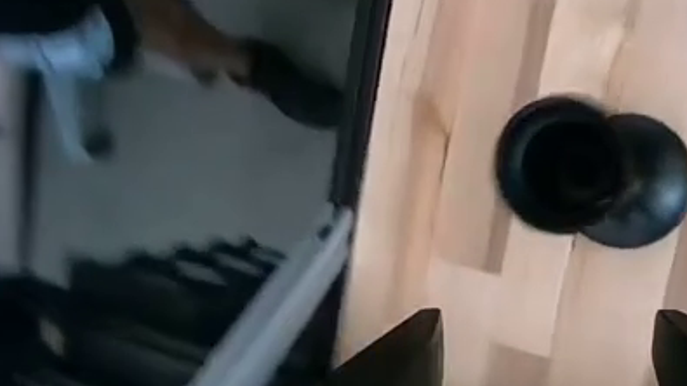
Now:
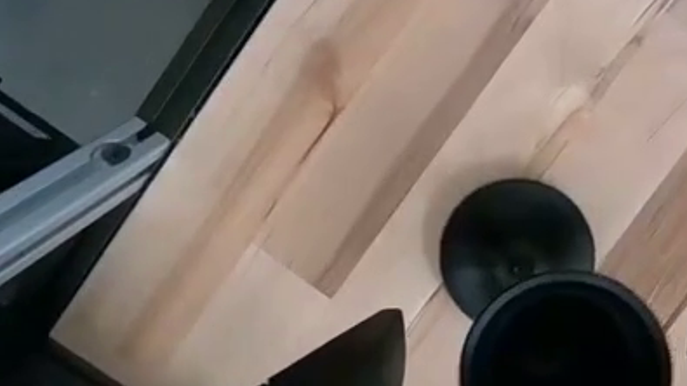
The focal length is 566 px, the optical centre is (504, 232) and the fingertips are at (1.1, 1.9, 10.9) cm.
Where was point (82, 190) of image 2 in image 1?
[314, 264]
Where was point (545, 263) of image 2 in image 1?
[641, 181]
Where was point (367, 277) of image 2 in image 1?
[519, 247]
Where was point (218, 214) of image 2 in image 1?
[402, 246]
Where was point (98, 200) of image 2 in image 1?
[326, 268]
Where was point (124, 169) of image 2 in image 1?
[333, 240]
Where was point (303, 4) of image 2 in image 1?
[397, 73]
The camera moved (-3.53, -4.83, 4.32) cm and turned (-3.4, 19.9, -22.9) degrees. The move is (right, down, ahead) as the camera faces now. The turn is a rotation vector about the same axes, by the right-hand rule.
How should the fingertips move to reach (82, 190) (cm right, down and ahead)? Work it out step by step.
In image 1: (314, 264)
Lens distortion: small
Corrected for the turn = (314, 264) rotated by (3.4, -19.9, 22.9) degrees = (70, 97)
Shift in y = 97 − 190 = -93 px
Pixels from centre = 97 − 232 = -135 px
Depth = (focal length × move down − pixels from centre × move ahead) ÷ shift = (566 × (-4.83) − (-135) × 4.32) ÷ (-93) = (-2733.78 − (-583.2)) ÷ (-93) = -2150.58 ÷ (-93) = 23.1 cm
Right of the camera ≈ -17.5 cm
Down from the camera ≈ -1.7 cm
From the fingertips = (right, down, depth) − fingertips = (-17.5, -1.7, 23.1) − (1.1, 1.9, 10.9) = (-18.6, -3.6, 12.2) cm
Between the fingers? no
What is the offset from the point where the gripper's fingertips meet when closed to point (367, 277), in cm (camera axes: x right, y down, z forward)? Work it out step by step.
In image 1: (519, 247)
Lens distortion: small
Corrected for the turn = (519, 247) rotated by (3.4, -19.9, 22.9) degrees = (321, 178)
Shift in y = 178 − 277 = -99 px
Pixels from centre = 178 − 232 = -54 px
Depth = (focal length × move down − pixels from centre × move ahead) ÷ shift = (566 × (-4.83) − (-54) × 4.32) ÷ (-99) = (-2733.78 − (-233.28)) ÷ (-99) = -2500.5 ÷ (-99) = 25.3 cm
Right of the camera = (x − centre x) × depth ÷ focal length = (367 − 504) × 25.3 ÷ 566 = -6.1 cm
Down from the camera = (y − centre y) × depth ÷ focal length = (277 − 232) × 25.3 ÷ 566 = 2.0 cm
From the fingertips = (right, down, depth) − fingertips = (-6.1, 2.0, 25.3) − (1.1, 1.9, 10.9) = (-7.2, 0.1, 14.4) cm
Between the fingers? no
